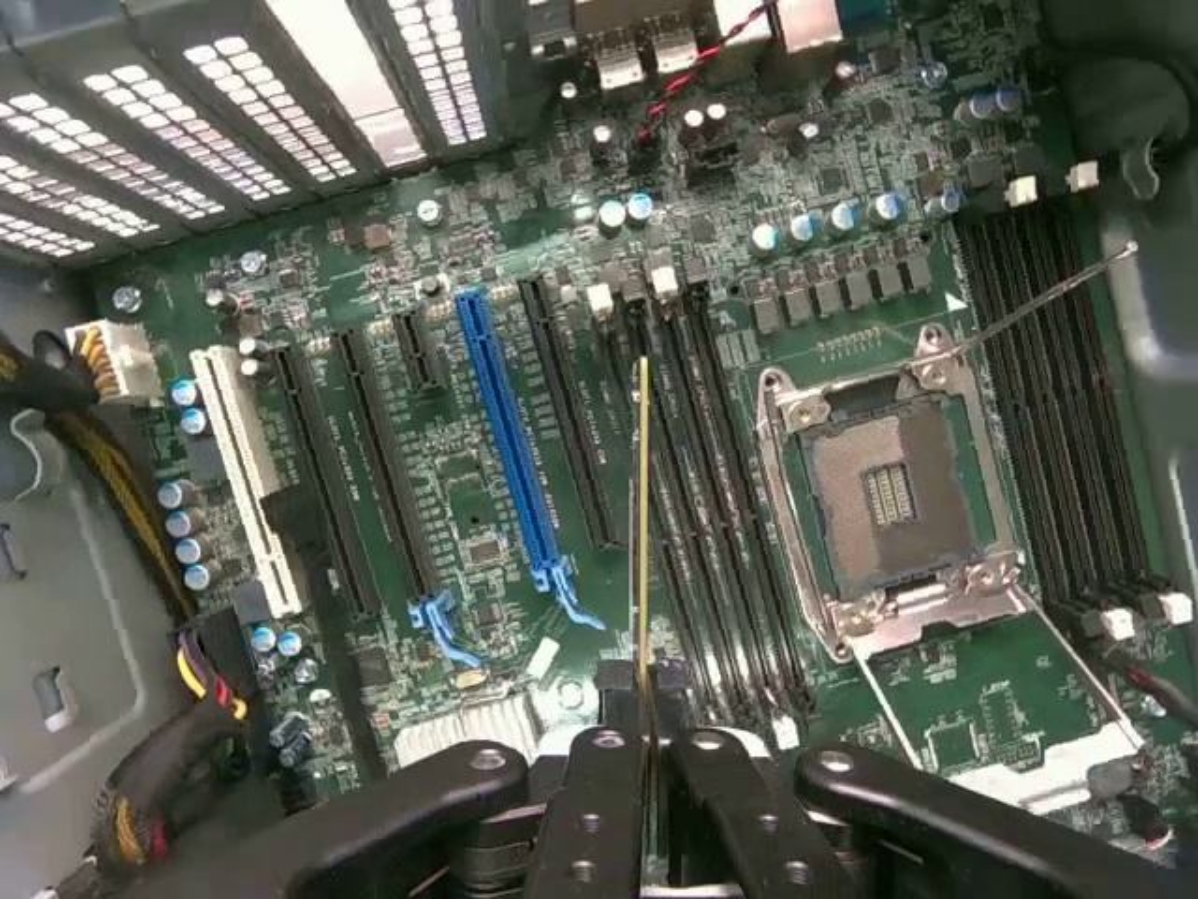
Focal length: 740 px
> Tell me the distance between the empty processor socket at (888, 499) and the green motherboard at (467, 562). Use inches. Round it. Just the number.
6
> Tell me how wide the empty processor socket is. Use inches. Round it. Just the number.
3
